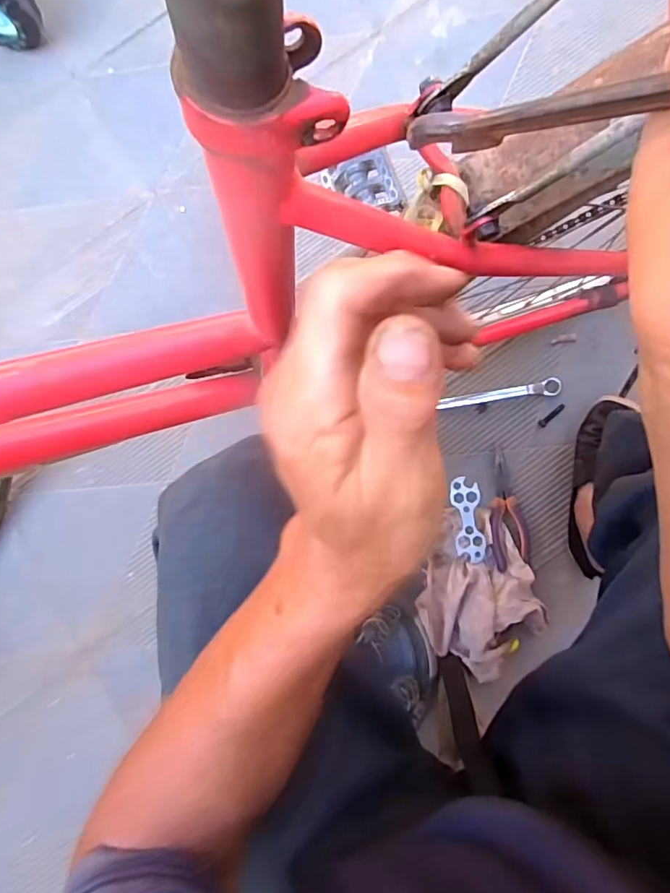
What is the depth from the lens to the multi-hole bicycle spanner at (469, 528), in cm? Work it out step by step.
Edge pixels: (462, 476), (473, 564)
True span parallel to the image plane ~ 13.4 cm
Apparent span = sqrt((473 - 462)**2 + (564 - 476)**2) = 89 px
Focal length ~ 520 px
Depth = focal length * true span / apparent span = 520 * 13.4 / 89 = 78.3 cm
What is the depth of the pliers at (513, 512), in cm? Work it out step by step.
Edge pixels: (493, 451), (529, 564)
True span parallel to the image plane ~ 17.7 cm
Apparent span = sqrt((529 - 493)**2 + (564 - 451)**2) = 119 px
Depth = focal length * true span / apparent span = 520 * 17.7 / 119 = 77.3 cm
